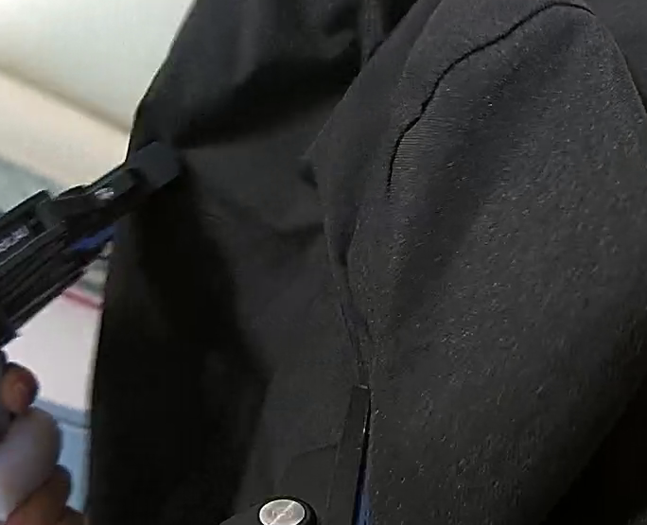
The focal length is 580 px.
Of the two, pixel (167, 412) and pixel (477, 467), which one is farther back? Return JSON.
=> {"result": "pixel (167, 412)"}
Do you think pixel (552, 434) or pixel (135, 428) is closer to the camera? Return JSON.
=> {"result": "pixel (552, 434)"}
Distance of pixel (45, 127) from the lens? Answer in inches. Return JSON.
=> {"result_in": 21.3}
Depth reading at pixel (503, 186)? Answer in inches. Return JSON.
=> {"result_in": 2.8}
